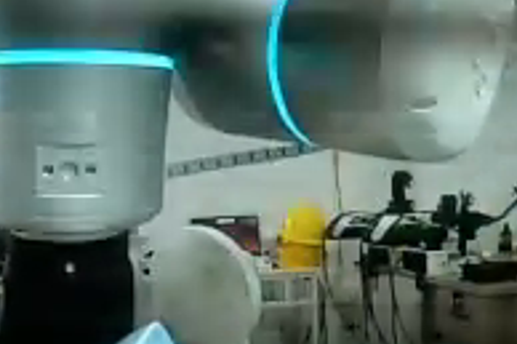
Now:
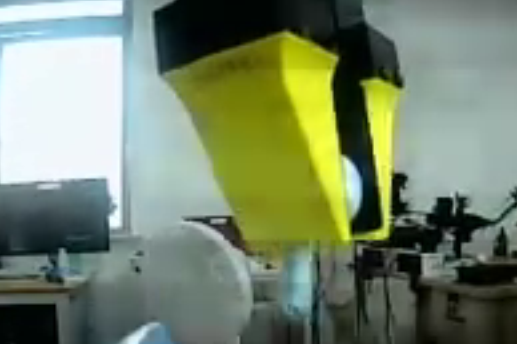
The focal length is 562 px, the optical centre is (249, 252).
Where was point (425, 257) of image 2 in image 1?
[429, 255]
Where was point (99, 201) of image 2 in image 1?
hidden
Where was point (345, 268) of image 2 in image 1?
[351, 266]
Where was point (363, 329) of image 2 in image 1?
[370, 327]
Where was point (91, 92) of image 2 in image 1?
hidden
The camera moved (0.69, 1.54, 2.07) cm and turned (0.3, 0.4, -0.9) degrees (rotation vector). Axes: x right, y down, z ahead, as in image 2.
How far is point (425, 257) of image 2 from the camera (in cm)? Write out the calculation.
Same point in image 1: (429, 255)
Lens distortion: too large to triangulate
Estimated depth ≈ 187.2 cm
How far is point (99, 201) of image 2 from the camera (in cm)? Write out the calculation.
Same point in image 1: hidden, so can't triangulate
Estimated depth ≈ 242.7 cm
